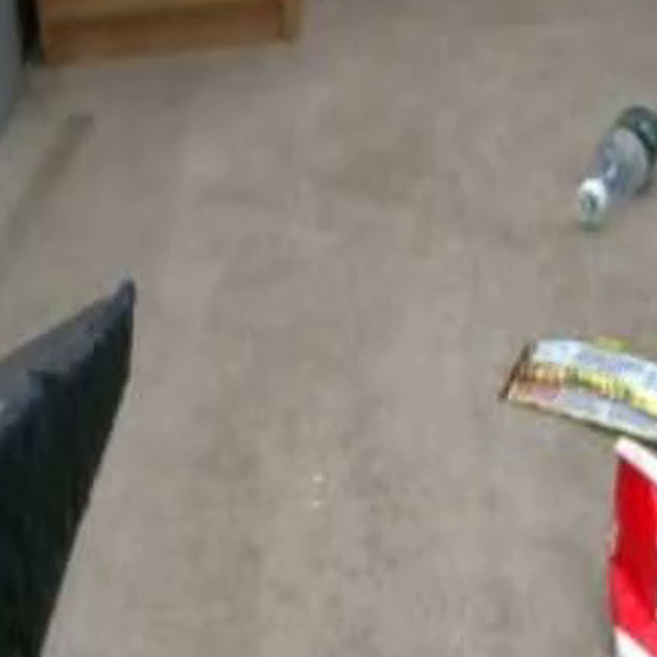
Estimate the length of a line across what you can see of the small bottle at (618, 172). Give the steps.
True size: about 14.2 cm
Edges: (589, 226), (654, 110)
Apparent size = sqrt((654 - 589)^2 + (226 - 110)^2) = 133 px
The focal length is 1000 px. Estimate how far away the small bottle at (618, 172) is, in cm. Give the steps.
Distance from the camera = focal length * true size / apparent size = 1000 * 14.2 / 133 = 106.8 cm
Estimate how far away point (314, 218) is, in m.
1.116
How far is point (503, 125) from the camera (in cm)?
128.9
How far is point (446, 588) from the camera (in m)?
0.683
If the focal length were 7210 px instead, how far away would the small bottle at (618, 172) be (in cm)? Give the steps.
Distance from the camera = focal length * true size / apparent size = 7210 * 14.2 / 133 = 769.8 cm
